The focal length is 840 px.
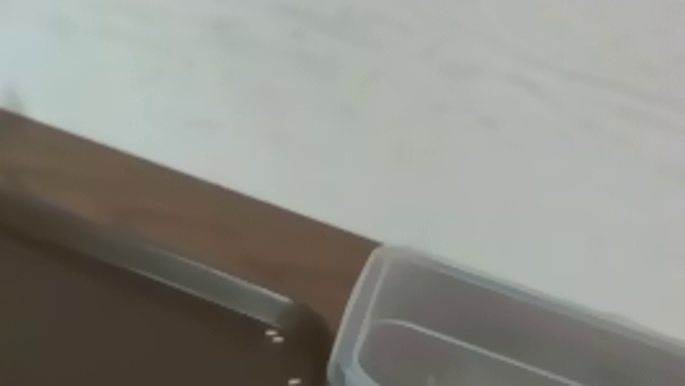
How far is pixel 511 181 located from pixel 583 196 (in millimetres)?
48

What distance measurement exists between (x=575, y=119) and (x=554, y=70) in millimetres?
35

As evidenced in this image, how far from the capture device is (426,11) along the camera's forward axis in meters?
0.59

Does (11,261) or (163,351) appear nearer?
(163,351)

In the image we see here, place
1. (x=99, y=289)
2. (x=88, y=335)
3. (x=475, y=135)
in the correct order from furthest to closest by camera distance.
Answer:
1. (x=475, y=135)
2. (x=99, y=289)
3. (x=88, y=335)

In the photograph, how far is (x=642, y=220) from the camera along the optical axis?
0.60 m

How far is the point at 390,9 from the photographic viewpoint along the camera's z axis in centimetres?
59.0

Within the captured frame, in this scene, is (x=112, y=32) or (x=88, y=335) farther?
(x=112, y=32)

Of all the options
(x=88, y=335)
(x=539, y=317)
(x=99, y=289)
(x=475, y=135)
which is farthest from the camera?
(x=475, y=135)

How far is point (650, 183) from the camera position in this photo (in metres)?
0.59

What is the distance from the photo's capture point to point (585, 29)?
572mm

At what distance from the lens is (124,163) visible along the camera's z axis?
0.63 metres

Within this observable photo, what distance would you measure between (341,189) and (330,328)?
16.0cm

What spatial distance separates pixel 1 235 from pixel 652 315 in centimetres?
44.4

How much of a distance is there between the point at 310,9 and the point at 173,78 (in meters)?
0.12

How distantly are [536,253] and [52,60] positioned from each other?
1.287 ft

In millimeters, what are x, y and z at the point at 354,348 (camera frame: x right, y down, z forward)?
(3, 51, 275)

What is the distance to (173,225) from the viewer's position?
56.3 cm

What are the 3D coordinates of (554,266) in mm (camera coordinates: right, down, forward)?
(146, 53, 620)

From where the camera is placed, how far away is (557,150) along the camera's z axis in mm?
597

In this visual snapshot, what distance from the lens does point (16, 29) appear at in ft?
2.11

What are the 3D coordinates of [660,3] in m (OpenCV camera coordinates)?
(0.189, -0.113, 0.561)

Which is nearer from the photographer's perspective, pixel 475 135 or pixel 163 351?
pixel 163 351
